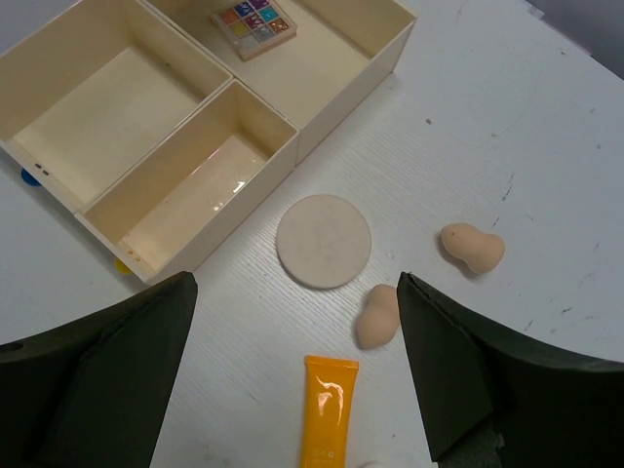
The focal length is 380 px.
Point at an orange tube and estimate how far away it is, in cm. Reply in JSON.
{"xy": [329, 409], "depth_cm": 31.4}
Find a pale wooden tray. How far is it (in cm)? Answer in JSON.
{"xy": [351, 93], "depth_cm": 35.3}
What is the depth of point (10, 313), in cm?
31.9
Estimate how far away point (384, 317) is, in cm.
31.9
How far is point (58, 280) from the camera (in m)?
0.33
